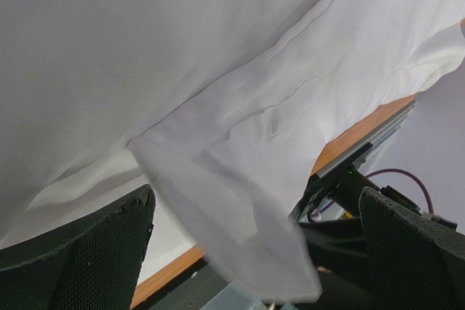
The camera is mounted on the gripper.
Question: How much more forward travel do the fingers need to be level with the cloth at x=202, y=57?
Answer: about 51 millimetres

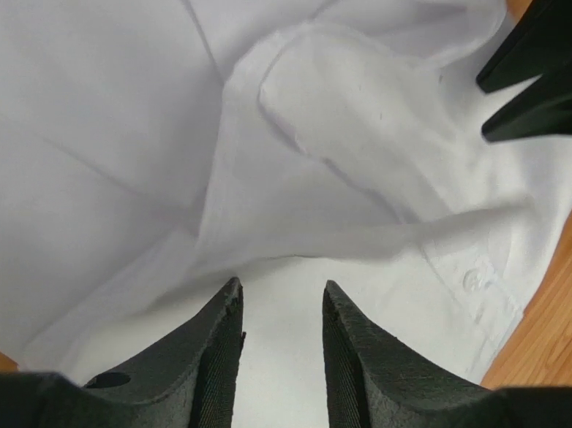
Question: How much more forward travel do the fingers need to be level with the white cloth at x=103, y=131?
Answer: about 70 millimetres

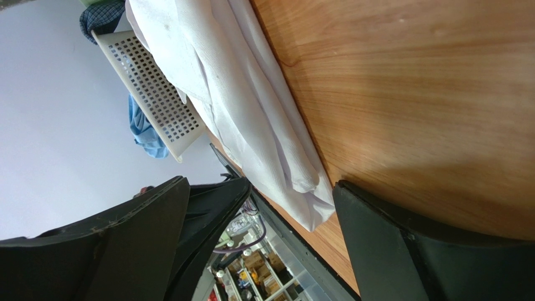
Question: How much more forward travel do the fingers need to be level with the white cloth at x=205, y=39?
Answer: about 31 millimetres

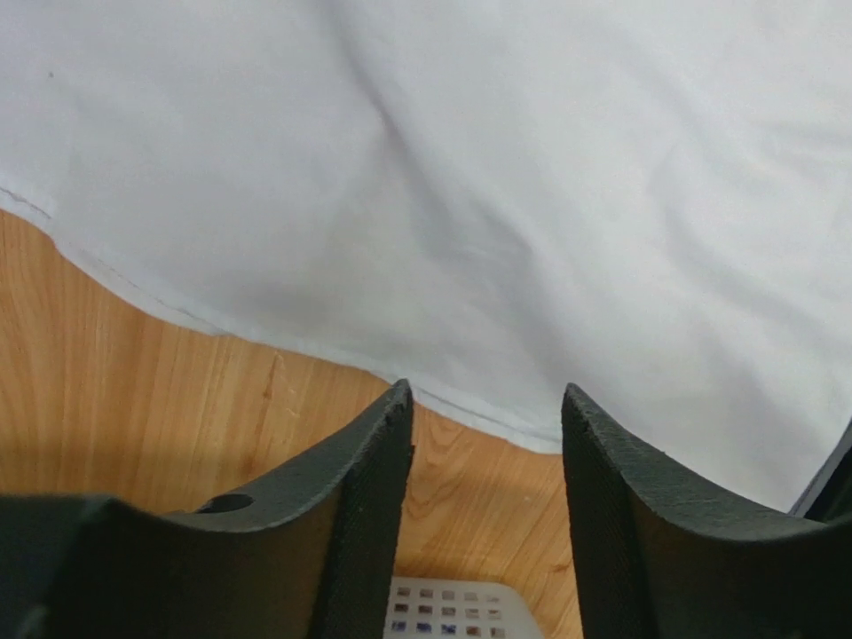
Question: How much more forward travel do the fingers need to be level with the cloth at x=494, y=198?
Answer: about 107 millimetres

